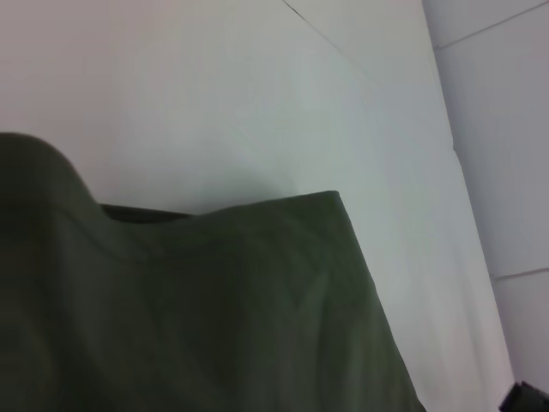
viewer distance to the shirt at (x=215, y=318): 18.5 centimeters
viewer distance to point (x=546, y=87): 76.5 centimeters
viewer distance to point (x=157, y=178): 24.0 centimeters
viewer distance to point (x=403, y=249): 49.0 centimeters
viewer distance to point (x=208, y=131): 28.4 centimeters
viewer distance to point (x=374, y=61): 57.2 centimeters
